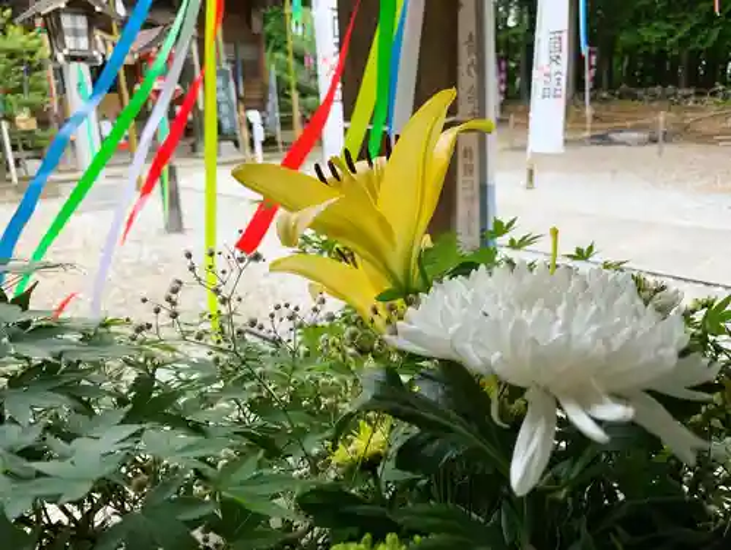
Q: In the actual world, the white chrysanthemum flower at pixel <563, 354> is how far from the yellow lily flower at pixel <367, 209>?
A: 14.9 cm.
Q: Camera-to-white chrysanthemum flower at pixel <563, 354> range?
A: 49.7 cm.
Q: Looking at this photo, what's the depth of point <510, 369>?
A: 50.3 cm.
Q: If I'm looking through this camera, how far away is the lily petal at pixel <411, 174>?
A: 60.0 cm.
